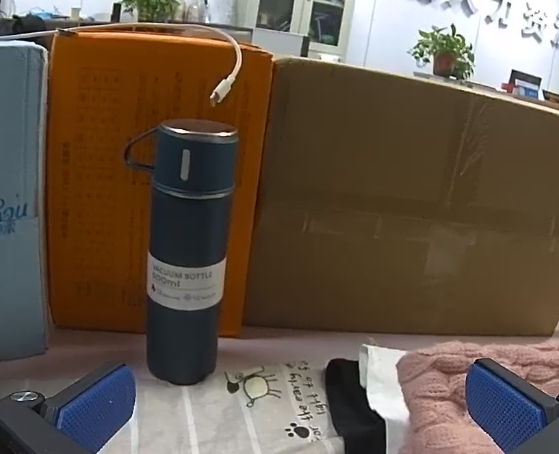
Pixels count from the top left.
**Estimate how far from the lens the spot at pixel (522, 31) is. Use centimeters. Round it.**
455 centimeters.

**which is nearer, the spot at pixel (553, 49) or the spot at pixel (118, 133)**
The spot at pixel (118, 133).

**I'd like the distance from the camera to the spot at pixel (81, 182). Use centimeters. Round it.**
44 centimeters.

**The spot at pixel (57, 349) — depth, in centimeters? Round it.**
45 centimeters.

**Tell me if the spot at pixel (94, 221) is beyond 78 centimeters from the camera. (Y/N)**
N.

